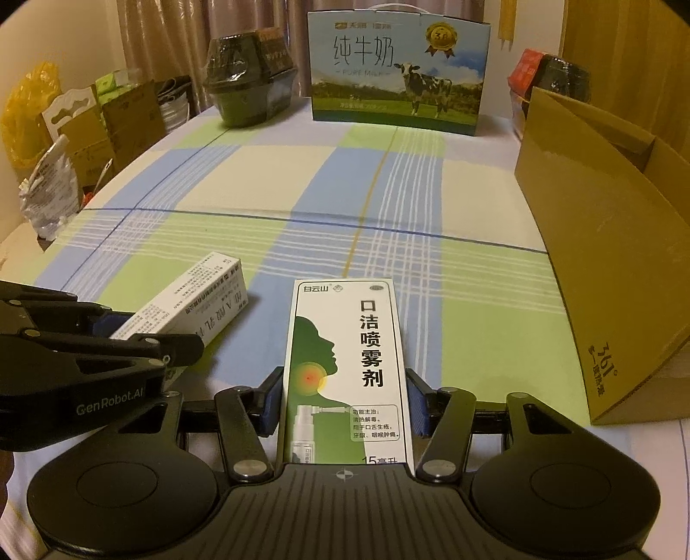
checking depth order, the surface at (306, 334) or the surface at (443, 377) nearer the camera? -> The surface at (306, 334).
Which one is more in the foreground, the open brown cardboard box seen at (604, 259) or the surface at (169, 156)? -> The open brown cardboard box seen at (604, 259).
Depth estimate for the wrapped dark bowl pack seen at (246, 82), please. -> ~413 mm.
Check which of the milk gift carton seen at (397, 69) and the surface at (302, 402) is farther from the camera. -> The milk gift carton seen at (397, 69).
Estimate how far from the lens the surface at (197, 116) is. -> ~576 mm.
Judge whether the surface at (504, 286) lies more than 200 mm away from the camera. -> Yes.
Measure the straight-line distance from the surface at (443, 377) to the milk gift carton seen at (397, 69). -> ~451 mm.
